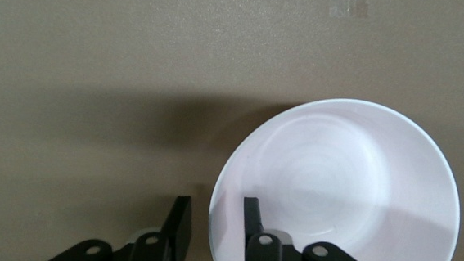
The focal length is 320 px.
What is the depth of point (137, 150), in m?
0.184
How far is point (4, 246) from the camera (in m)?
0.187
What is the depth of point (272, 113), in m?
0.184
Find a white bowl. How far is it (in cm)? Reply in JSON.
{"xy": [345, 173], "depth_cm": 18.7}
